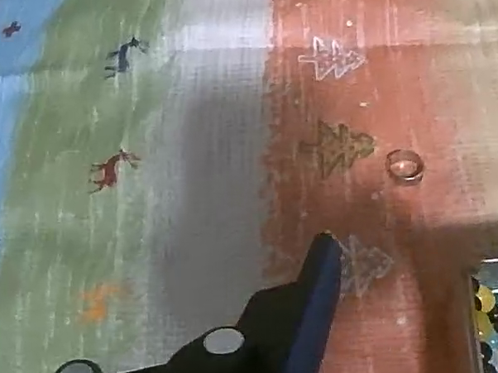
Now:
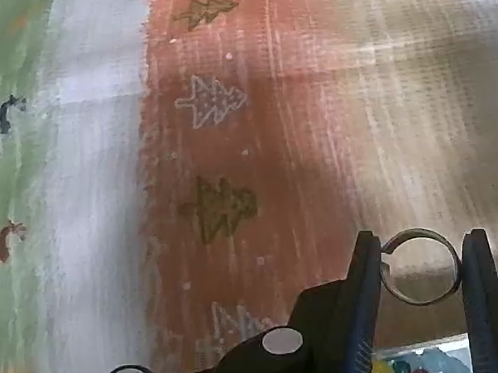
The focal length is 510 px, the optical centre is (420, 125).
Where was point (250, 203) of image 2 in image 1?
[366, 146]
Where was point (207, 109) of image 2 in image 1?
[328, 66]
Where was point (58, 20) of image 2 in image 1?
out of view
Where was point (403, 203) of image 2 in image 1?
out of view
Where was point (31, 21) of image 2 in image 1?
out of view
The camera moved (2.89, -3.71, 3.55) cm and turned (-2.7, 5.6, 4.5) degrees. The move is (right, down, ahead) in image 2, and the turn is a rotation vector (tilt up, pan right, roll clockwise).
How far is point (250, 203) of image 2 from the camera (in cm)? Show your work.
Match in image 1: (366, 146)
Lens distortion: too large to triangulate
Depth ≈ 24.5 cm
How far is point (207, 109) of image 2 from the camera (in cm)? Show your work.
Match in image 1: (328, 66)
Lens distortion: too large to triangulate
Depth ≈ 26.7 cm
